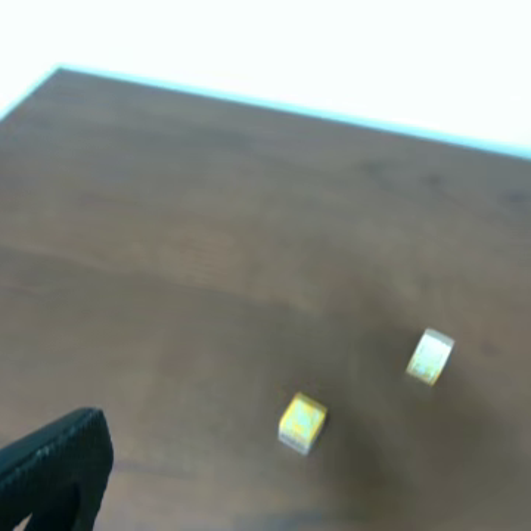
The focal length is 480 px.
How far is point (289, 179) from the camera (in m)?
0.633
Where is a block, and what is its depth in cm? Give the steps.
Position in the image: (303, 418)
Edges: (289, 444), (314, 401)
Size in pixels = √((314 - 289)² + (444 - 401)²) = 50 px
Actual size ≈ 4.2 cm
Distance from the camera = focal length × actual size / size in pixels = 480 × 4.2 / 50 = 40.3 cm
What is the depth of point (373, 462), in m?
0.417
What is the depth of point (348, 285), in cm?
53.3
